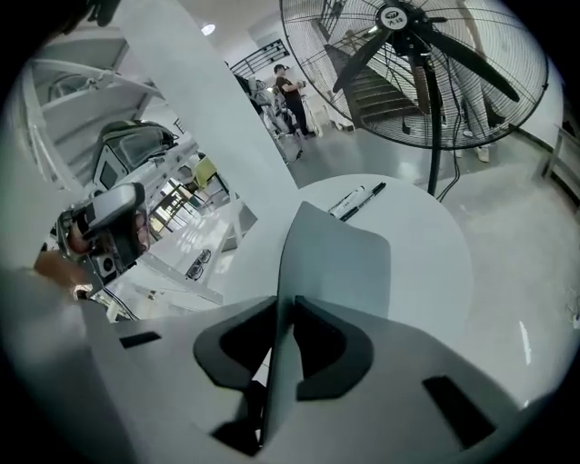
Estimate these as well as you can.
<question>Is distance camera to pixel (412, 217) smaller than 9.8 centimeters?</question>
<answer>No.</answer>
<question>Is distance camera to pixel (358, 203) smaller than 12 centimeters?</question>
<answer>No.</answer>
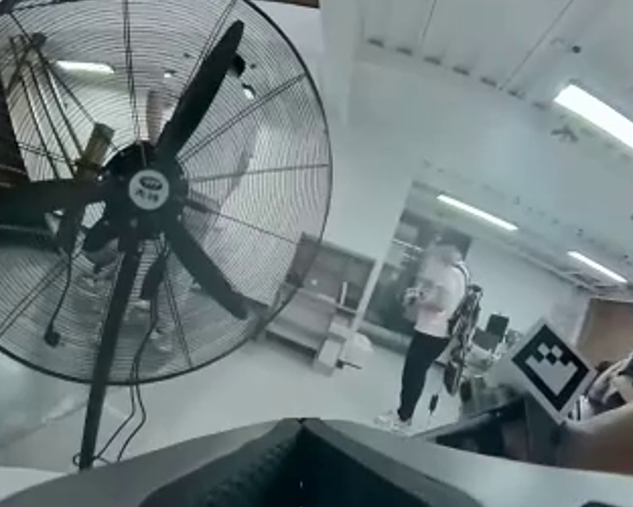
<question>Is distance camera to pixel (159, 343) smaller than 110 centimeters?</question>
<answer>Yes.</answer>
<question>Is distance camera to pixel (303, 169) smaller than 27 centimeters?</question>
<answer>No.</answer>
